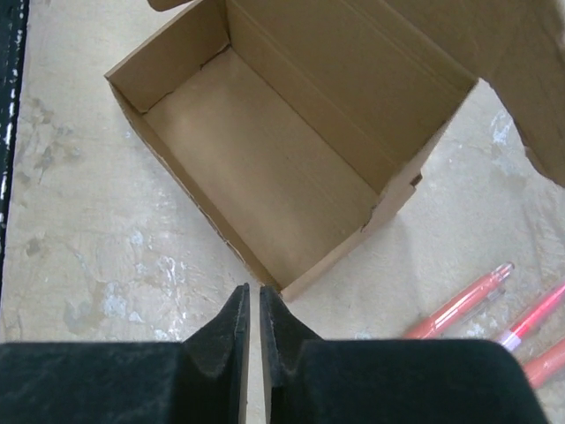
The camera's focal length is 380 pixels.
I'm checking: the spot at pixel [131, 181] further than 500 mm from the camera? Answer yes or no.
No
For this image, determine the depth of the spot at pixel [380, 117]. Measure in millimetres.
195 mm
Identify the one closer to the camera: the spot at pixel [81, 131] or the spot at pixel [26, 339].
The spot at pixel [26, 339]
What's the distance to the spot at pixel [267, 122] from the camera position? Measure in millimetres.
275 mm
camera to the spot at pixel [374, 201] distance pls
Measure in millimetres.
253 mm
Tell me if the spot at pixel [152, 185] is nearer to the camera than 100 mm. Answer yes or no.
No
